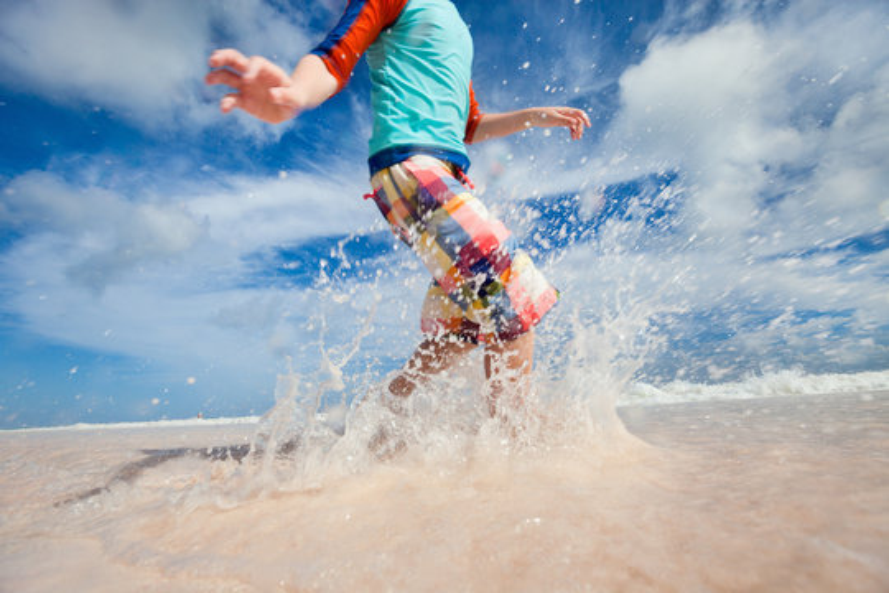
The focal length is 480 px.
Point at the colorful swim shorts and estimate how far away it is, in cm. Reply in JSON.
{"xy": [461, 254], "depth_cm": 74.5}
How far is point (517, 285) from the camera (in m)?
0.760
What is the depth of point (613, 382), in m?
0.937
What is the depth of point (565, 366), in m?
0.969
